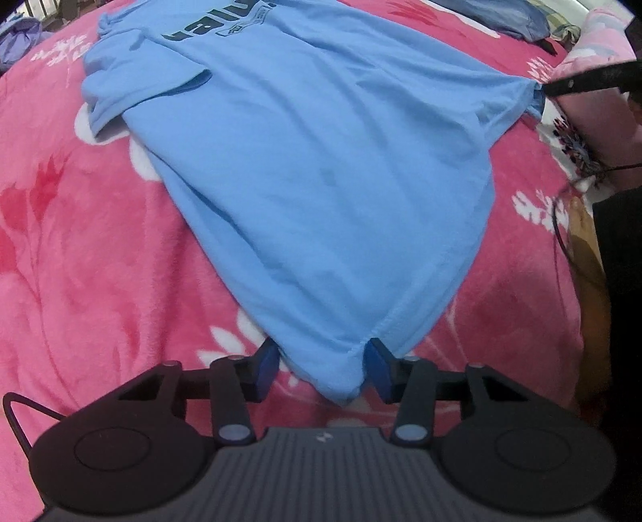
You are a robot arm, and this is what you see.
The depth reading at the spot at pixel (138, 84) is 168 millimetres.
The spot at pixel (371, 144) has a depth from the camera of 198 millimetres.
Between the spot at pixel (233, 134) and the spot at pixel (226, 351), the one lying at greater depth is the spot at pixel (233, 134).
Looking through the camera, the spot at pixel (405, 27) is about 248 millimetres away.
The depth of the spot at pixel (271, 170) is 175 millimetres.
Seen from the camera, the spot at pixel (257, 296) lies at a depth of 148 millimetres.
